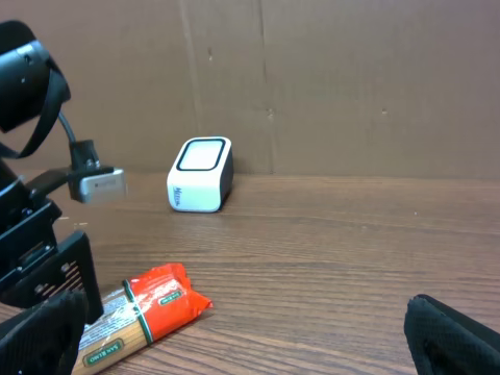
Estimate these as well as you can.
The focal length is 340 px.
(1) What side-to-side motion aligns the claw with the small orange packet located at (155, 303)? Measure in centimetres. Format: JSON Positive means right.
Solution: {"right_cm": -8.7}
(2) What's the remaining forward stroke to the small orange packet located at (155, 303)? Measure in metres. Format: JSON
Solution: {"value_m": 0.173}
